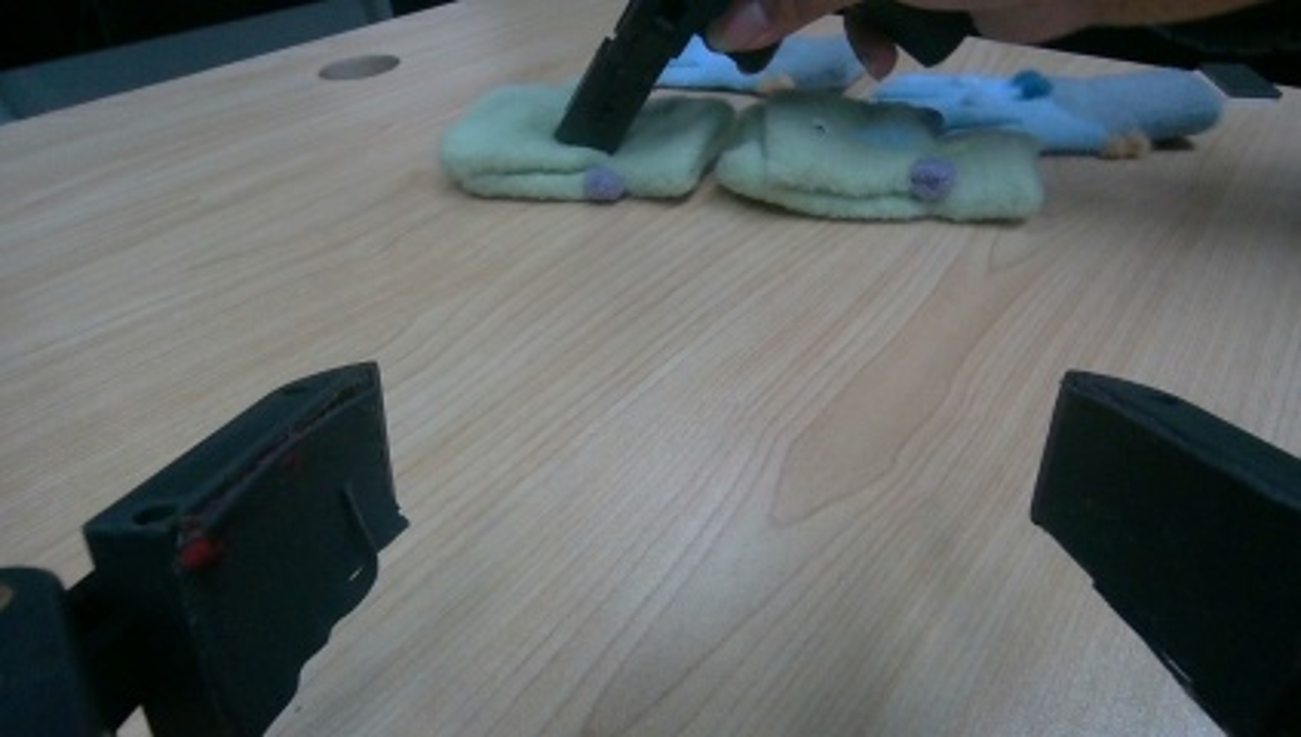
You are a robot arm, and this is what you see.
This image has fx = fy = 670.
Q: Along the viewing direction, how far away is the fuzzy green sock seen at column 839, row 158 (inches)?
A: 9.3in.
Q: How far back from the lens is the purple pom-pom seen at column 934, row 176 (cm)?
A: 23.2cm.
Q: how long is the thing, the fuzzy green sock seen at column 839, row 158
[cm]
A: 11.3cm.
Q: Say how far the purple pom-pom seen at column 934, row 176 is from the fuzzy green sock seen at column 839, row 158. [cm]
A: 3.3cm.
